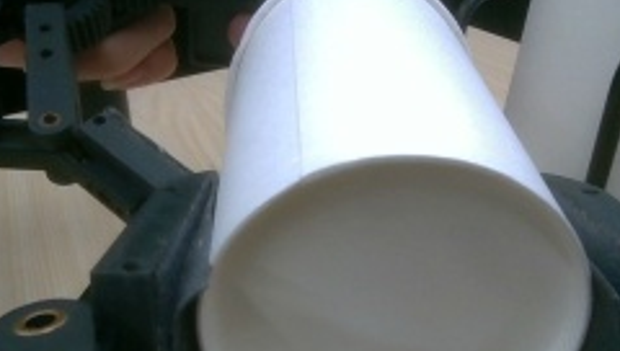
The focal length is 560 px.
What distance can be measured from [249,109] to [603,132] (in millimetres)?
127

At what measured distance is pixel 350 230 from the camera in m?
0.063

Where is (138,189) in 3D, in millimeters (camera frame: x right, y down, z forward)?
(-39, 3, 129)

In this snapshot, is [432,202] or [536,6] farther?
[536,6]

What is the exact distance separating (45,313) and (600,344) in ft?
0.224

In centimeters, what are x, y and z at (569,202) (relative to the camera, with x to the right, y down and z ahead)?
(4.0, 0.4, 8.5)

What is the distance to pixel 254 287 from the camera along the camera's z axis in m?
0.066

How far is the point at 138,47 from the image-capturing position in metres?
0.190

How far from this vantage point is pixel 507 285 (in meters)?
0.068

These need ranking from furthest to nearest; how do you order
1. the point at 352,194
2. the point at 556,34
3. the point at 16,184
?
the point at 16,184 > the point at 556,34 > the point at 352,194

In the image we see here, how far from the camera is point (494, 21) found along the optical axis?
4.224 feet

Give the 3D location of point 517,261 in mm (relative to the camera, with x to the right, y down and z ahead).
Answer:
(25, 10, 66)

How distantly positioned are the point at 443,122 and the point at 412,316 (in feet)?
0.079

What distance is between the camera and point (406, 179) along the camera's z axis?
0.197 ft

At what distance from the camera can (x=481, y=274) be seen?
0.067 meters

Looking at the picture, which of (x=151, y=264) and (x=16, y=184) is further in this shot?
(x=16, y=184)

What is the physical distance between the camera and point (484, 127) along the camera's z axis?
69mm

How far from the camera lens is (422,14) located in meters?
0.101

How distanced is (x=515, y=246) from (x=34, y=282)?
26.4 centimetres

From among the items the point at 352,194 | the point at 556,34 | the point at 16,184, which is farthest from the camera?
the point at 16,184

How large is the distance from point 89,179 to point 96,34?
0.052m

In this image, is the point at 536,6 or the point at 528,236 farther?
the point at 536,6
